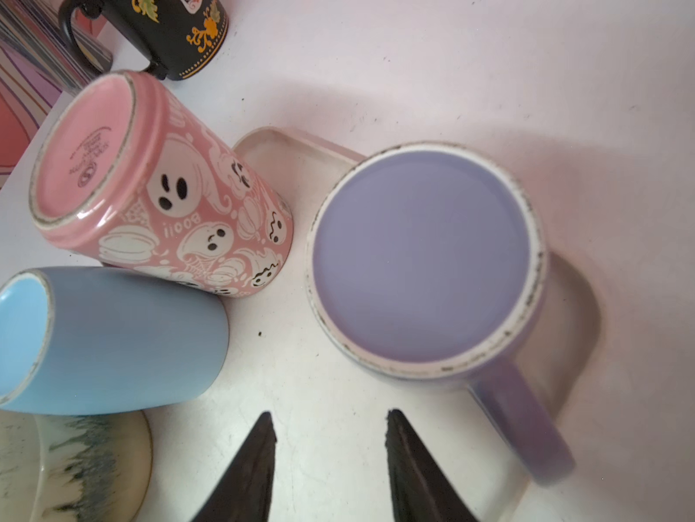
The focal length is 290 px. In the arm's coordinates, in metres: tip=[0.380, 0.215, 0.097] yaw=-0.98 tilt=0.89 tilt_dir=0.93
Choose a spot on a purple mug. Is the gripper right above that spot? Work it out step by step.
Purple mug: pixel (427, 251)
Where the gripper would land: (375, 405)
Gap right in the image ~ 0.039 m
Gap up in the image ~ 0.049 m
Image right, in the arm's axes = (cos(yaw), sin(yaw)) = (cos(-0.98), sin(-0.98)) = (0.557, -0.830)
Image up, in the arm's axes = (-sin(yaw), cos(yaw)) = (0.830, 0.557)
Move = gap right * image right + gap up * image up = 0.039 * (0.557, -0.830) + 0.049 * (0.830, 0.557) = (0.062, -0.005) m
Goal = tip + move = (0.380, 0.215) + (0.062, -0.005) = (0.442, 0.210) m
Length of the move = sqrt(0.062**2 + (-0.005)**2) = 0.062 m
Lined up (within 0.02 m)? 0.062 >= 0.02, so no
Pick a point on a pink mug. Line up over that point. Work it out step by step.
Pink mug: pixel (147, 196)
Where the gripper would land: (375, 405)
Gap right in the image ~ -0.067 m
Gap up in the image ~ 0.080 m
Image right, in the arm's axes = (cos(yaw), sin(yaw)) = (cos(-0.98), sin(-0.98)) = (0.557, -0.830)
Image up, in the arm's axes = (-sin(yaw), cos(yaw)) = (0.830, 0.557)
Move = gap right * image right + gap up * image up = -0.067 * (0.557, -0.830) + 0.080 * (0.830, 0.557) = (0.029, 0.100) m
Goal = tip + move = (0.380, 0.215) + (0.029, 0.100) = (0.409, 0.315) m
Length of the move = sqrt(0.029**2 + 0.100**2) = 0.104 m
Lined up before moving (within 0.02 m)? 0.104 >= 0.02, so no
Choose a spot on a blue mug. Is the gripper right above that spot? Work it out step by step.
Blue mug: pixel (94, 339)
Where the gripper would land: (375, 405)
Gap right in the image ~ -0.114 m
Gap up in the image ~ 0.029 m
Image right, in the arm's axes = (cos(yaw), sin(yaw)) = (cos(-0.98), sin(-0.98)) = (0.557, -0.830)
Image up, in the arm's axes = (-sin(yaw), cos(yaw)) = (0.830, 0.557)
Move = gap right * image right + gap up * image up = -0.114 * (0.557, -0.830) + 0.029 * (0.830, 0.557) = (-0.039, 0.111) m
Goal = tip + move = (0.380, 0.215) + (-0.039, 0.111) = (0.341, 0.326) m
Length of the move = sqrt((-0.039)**2 + 0.111**2) = 0.118 m
Lined up (within 0.02 m)? 0.118 >= 0.02, so no
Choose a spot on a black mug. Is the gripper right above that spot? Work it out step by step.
Black mug: pixel (175, 31)
Where the gripper would land: (375, 405)
Gap right in the image ~ -0.173 m
Gap up in the image ~ 0.321 m
Image right, in the arm's axes = (cos(yaw), sin(yaw)) = (cos(-0.98), sin(-0.98)) = (0.557, -0.830)
Image up, in the arm's axes = (-sin(yaw), cos(yaw)) = (0.830, 0.557)
Move = gap right * image right + gap up * image up = -0.173 * (0.557, -0.830) + 0.321 * (0.830, 0.557) = (0.170, 0.322) m
Goal = tip + move = (0.380, 0.215) + (0.170, 0.322) = (0.550, 0.537) m
Length of the move = sqrt(0.170**2 + 0.322**2) = 0.364 m
Lined up (within 0.02 m)? 0.364 >= 0.02, so no
